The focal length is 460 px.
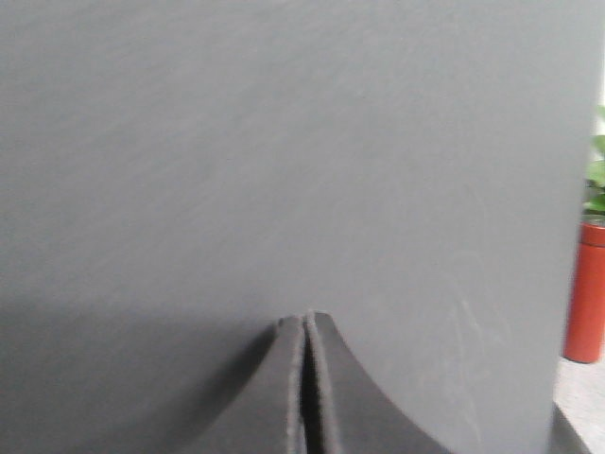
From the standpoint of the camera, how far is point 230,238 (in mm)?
106

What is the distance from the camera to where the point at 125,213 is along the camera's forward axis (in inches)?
3.67

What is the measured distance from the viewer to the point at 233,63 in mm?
105

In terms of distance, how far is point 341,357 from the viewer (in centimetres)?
9.0

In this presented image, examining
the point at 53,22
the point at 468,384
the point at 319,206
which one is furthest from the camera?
the point at 468,384

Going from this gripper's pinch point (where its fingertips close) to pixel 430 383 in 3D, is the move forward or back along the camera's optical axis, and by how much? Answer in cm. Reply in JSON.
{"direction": "forward", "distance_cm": 4.1}

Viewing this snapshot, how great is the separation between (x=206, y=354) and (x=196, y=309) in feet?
0.036

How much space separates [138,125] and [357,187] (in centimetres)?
6.2

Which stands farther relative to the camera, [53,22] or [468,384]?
[468,384]

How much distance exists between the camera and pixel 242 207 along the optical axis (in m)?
0.108

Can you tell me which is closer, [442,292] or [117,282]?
[117,282]

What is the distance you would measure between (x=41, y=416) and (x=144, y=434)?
0.021 meters

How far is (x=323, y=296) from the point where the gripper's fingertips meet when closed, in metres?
0.013

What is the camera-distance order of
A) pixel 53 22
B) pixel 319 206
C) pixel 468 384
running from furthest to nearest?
pixel 468 384 → pixel 319 206 → pixel 53 22

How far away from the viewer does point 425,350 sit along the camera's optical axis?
156mm

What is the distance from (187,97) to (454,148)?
0.313ft

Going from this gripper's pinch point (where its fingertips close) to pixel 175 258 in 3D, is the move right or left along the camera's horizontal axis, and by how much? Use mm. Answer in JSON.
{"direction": "left", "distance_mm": 29}

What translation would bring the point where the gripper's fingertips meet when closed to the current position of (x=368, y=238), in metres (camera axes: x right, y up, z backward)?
(0.017, 0.025, -0.018)

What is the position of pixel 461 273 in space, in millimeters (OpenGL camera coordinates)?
(55, -20, -165)

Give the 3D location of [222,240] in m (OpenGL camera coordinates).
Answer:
(-0.019, -0.005, -0.105)

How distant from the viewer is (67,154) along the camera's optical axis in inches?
3.42

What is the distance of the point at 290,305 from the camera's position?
4.65 inches

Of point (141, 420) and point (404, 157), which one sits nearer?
point (141, 420)

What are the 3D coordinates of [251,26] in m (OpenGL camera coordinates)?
(-0.013, 0.044, -0.108)

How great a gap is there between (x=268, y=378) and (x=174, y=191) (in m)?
0.044

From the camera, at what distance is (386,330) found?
0.468 feet

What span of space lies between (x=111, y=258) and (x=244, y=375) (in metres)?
0.044
